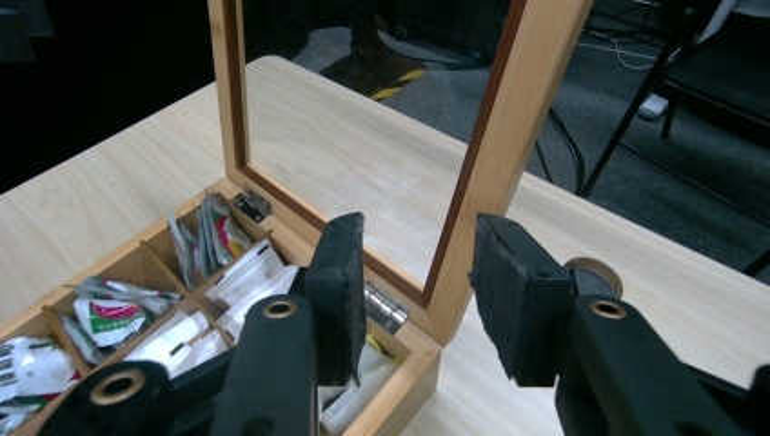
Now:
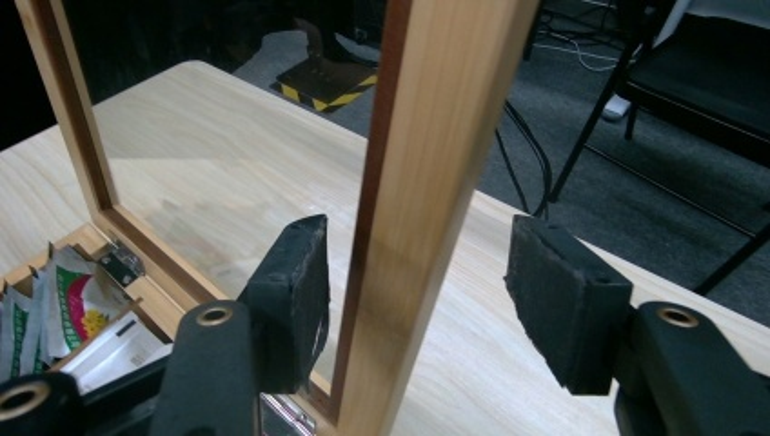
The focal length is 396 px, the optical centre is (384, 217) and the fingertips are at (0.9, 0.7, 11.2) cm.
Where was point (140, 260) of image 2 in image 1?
[269, 203]
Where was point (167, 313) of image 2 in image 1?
[292, 240]
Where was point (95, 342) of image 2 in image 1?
[242, 258]
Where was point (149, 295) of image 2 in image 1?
[277, 228]
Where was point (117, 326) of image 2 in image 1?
[257, 248]
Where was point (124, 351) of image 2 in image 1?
[260, 267]
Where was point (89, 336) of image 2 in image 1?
[236, 256]
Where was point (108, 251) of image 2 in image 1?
[240, 198]
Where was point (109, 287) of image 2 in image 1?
[239, 227]
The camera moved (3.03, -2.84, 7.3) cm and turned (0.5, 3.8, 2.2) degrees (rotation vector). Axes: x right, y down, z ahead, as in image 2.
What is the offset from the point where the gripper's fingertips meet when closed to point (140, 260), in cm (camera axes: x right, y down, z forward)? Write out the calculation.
Match in image 1: (269, 203)
Lens distortion: small
Without the rotation = (269, 203) rotated by (-0.5, -3.8, -2.2) degrees = (240, 211)
Disparity in x = 240 - 140 = 100 px
Pixels from centre = 240 - 384 = -144 px
Depth = (focal length * move right - pixels from centre * move ahead) / disparity = (396 * 3.03 - (-144) * 7.3) / 100 = (1199.88 - (-1051.2)) / 100 = 2251.08 / 100 = 22.5 cm
Right of the camera = (x - centre x) * depth / focal length = (140 - 384) * 22.5 / 396 = -13.9 cm
Down from the camera = (y - centre y) * depth / focal length = (260 - 217) * 22.5 / 396 = 2.4 cm
From the fingertips = (right, down, depth) - fingertips = (-13.9, 2.4, 22.5) - (0.9, 0.7, 11.2) = (-14.8, 1.7, 11.3) cm
Is that point where the fingertips would close? no
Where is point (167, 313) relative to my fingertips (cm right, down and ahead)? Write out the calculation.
Match in image 1: (292, 240)
Lens distortion: small
Without the rotation = (292, 240) rotated by (-0.5, -3.8, -2.2) degrees = (265, 248)
Disparity in x = 265 - 167 = 98 px
Pixels from centre = 265 - 384 = -119 px
Depth = (focal length * move right - pixels from centre * move ahead) / disparity = (396 * 3.03 - (-119) * 7.3) / 98 = (1199.88 - (-868.7)) / 98 = 2068.58 / 98 = 21.1 cm
Right of the camera = (x - centre x) * depth / focal length = (167 - 384) * 21.1 / 396 = -11.6 cm
Down from the camera = (y - centre y) * depth / focal length = (313 - 217) * 21.1 / 396 = 5.1 cm
From the fingertips = (right, down, depth) - fingertips = (-11.6, 5.1, 21.1) - (0.9, 0.7, 11.2) = (-12.5, 4.4, 9.9) cm
Is that point where the fingertips would close? no
